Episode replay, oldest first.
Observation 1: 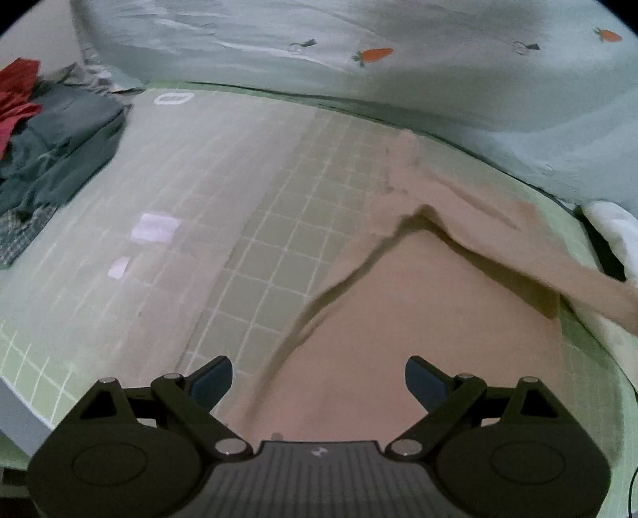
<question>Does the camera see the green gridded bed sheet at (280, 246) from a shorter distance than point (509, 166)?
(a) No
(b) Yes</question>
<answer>(b) Yes</answer>
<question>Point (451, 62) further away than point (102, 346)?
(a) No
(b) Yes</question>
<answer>(b) Yes</answer>
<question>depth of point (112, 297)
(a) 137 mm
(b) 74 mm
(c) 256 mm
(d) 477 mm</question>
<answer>(c) 256 mm</answer>
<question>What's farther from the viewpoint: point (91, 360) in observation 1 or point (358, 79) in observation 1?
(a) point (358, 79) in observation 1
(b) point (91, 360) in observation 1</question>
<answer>(a) point (358, 79) in observation 1</answer>
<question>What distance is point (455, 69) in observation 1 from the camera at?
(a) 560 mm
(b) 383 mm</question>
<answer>(b) 383 mm</answer>
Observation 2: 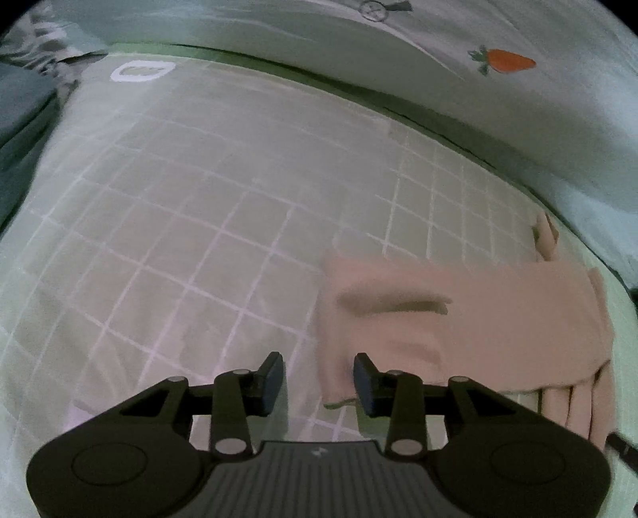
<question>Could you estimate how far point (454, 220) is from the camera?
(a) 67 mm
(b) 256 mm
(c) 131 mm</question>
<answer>(b) 256 mm</answer>
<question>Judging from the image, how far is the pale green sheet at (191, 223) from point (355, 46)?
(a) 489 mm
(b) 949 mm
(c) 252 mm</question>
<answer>(c) 252 mm</answer>
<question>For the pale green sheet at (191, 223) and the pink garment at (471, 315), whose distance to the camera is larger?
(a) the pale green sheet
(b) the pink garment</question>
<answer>(b) the pink garment</answer>
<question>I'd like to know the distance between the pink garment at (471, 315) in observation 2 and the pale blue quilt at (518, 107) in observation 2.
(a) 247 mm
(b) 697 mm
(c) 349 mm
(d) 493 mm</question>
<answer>(a) 247 mm</answer>
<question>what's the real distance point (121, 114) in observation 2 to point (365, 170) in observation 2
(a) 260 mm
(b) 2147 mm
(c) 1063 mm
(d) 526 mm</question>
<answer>(a) 260 mm</answer>
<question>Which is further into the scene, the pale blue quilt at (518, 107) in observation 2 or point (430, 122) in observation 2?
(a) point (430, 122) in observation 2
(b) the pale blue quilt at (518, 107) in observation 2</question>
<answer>(a) point (430, 122) in observation 2</answer>
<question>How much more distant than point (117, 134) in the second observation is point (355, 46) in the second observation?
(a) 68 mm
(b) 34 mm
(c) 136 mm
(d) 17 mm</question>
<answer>(b) 34 mm</answer>
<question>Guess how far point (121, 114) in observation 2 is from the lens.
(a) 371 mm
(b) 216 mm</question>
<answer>(b) 216 mm</answer>
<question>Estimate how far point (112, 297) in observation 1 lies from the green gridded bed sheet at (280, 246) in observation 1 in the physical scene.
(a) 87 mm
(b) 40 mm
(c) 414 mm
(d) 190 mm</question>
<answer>(d) 190 mm</answer>
